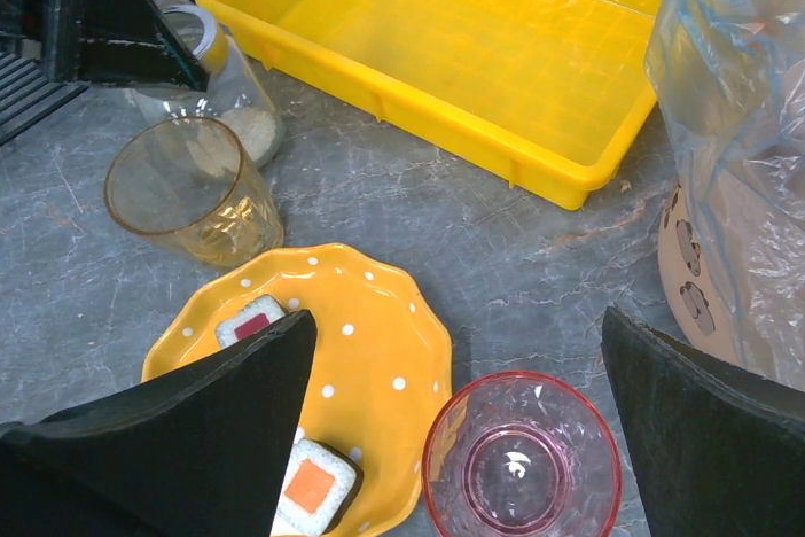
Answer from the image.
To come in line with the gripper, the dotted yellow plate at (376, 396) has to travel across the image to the right.
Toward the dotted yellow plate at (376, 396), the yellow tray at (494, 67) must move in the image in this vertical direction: down.
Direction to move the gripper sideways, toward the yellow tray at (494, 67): right.
